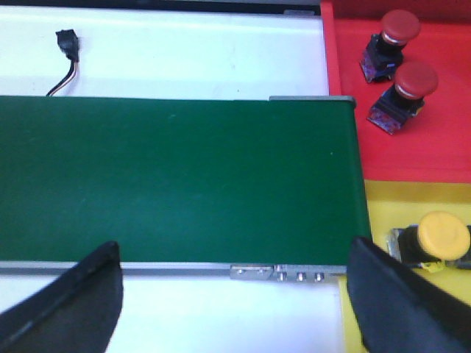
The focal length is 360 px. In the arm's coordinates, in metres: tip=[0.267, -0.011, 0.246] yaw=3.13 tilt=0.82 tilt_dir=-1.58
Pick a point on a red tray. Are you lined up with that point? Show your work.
Red tray: at (430, 148)
Going straight down, the gripper lands at: (243, 319)
Gap right in the image: about 0.204 m
Gap up in the image: about 0.166 m
Image right, in the arm's axes = (cos(yaw), sin(yaw)) = (cos(3.13), sin(3.13)) = (-1.000, 0.012)
Image up, in the arm's axes = (-sin(yaw), cos(yaw)) = (-0.012, -1.000)
Move = gap right * image right + gap up * image up = 0.204 * (-1.000, 0.012) + 0.166 * (-0.012, -1.000) = (-0.206, -0.164) m
Goal = tip + move = (0.267, -0.011) + (-0.206, -0.164) = (0.061, -0.175) m
Length of the move = sqrt((-0.206)^2 + (-0.164)^2) = 0.263 m
Lined up (within 0.02 m)? 0.263 >= 0.02, so no
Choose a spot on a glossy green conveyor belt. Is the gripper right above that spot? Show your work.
Glossy green conveyor belt: at (238, 182)
Going straight down, the gripper lands at: (243, 319)
Gap right in the image: about -0.001 m
Gap up in the image: about 0.099 m
Image right, in the arm's axes = (cos(yaw), sin(yaw)) = (cos(3.13), sin(3.13)) = (-1.000, 0.012)
Image up, in the arm's axes = (-sin(yaw), cos(yaw)) = (-0.012, -1.000)
Move = gap right * image right + gap up * image up = -0.001 * (-1.000, 0.012) + 0.099 * (-0.012, -1.000) = (0.000, -0.099) m
Goal = tip + move = (0.267, -0.011) + (0.000, -0.099) = (0.267, -0.110) m
Length of the move = sqrt(0.000^2 + (-0.099)^2) = 0.099 m
Lined up (within 0.02 m)? 0.099 >= 0.02, so no
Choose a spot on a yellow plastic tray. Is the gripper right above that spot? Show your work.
Yellow plastic tray: at (398, 204)
Going straight down, the gripper lands at: (243, 319)
Gap right in the image: about 0.158 m
Gap up in the image: about 0.105 m
Image right, in the arm's axes = (cos(yaw), sin(yaw)) = (cos(3.13), sin(3.13)) = (-1.000, 0.012)
Image up, in the arm's axes = (-sin(yaw), cos(yaw)) = (-0.012, -1.000)
Move = gap right * image right + gap up * image up = 0.158 * (-1.000, 0.012) + 0.105 * (-0.012, -1.000) = (-0.159, -0.103) m
Goal = tip + move = (0.267, -0.011) + (-0.159, -0.103) = (0.108, -0.114) m
Length of the move = sqrt((-0.159)^2 + (-0.103)^2) = 0.189 m
Lined up (within 0.02 m)? 0.189 >= 0.02, so no
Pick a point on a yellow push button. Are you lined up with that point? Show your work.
Yellow push button: at (444, 237)
Going straight down, the gripper lands at: (243, 319)
Gap right in the image: about 0.154 m
Gap up in the image: about 0.052 m
Image right, in the arm's axes = (cos(yaw), sin(yaw)) = (cos(3.13), sin(3.13)) = (-1.000, 0.012)
Image up, in the arm's axes = (-sin(yaw), cos(yaw)) = (-0.012, -1.000)
Move = gap right * image right + gap up * image up = 0.154 * (-1.000, 0.012) + 0.052 * (-0.012, -1.000) = (-0.155, -0.050) m
Goal = tip + move = (0.267, -0.011) + (-0.155, -0.050) = (0.112, -0.061) m
Length of the move = sqrt((-0.155)^2 + (-0.050)^2) = 0.163 m
Lined up (within 0.02 m)? 0.163 >= 0.02, so no
